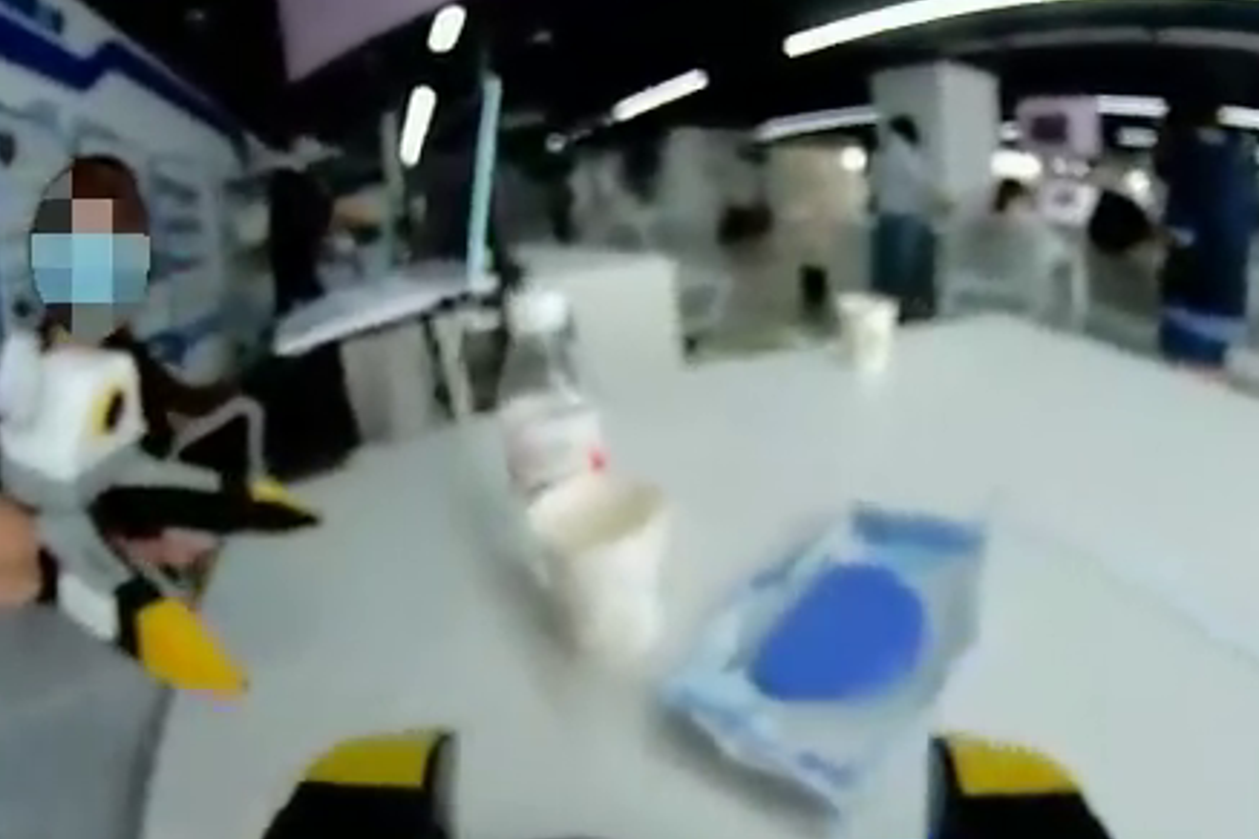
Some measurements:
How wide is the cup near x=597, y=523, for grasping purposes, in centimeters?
Approximately 5.5 centimeters.
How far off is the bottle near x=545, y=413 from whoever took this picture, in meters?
Approximately 0.315 meters.
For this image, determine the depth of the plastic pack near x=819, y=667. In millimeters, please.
Approximately 277 millimeters.
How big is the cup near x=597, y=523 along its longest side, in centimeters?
Approximately 9.6 centimeters.
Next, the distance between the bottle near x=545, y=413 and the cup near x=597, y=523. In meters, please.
Approximately 0.066 meters.
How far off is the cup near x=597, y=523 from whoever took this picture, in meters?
Approximately 0.331 meters.
